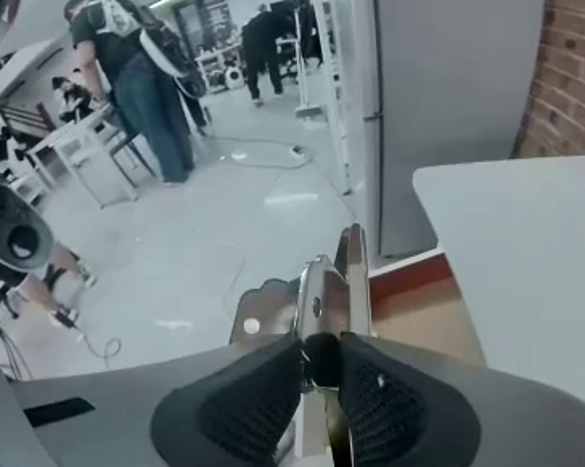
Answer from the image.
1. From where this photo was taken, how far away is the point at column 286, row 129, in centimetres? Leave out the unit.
214.9
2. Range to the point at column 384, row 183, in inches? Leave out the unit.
28.7
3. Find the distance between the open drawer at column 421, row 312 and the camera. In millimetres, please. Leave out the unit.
394
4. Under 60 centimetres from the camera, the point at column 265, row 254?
Nope
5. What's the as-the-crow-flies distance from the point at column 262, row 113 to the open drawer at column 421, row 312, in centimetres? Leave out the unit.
271.2
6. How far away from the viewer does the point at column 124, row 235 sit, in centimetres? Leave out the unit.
177.2
